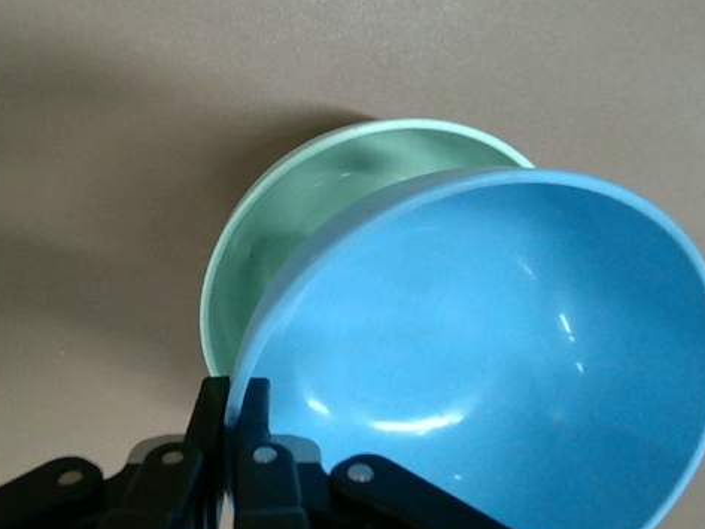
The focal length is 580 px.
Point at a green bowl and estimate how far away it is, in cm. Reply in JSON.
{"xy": [351, 163], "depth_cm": 21.5}
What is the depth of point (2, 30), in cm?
20.4
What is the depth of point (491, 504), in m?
0.170
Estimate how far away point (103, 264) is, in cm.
23.6
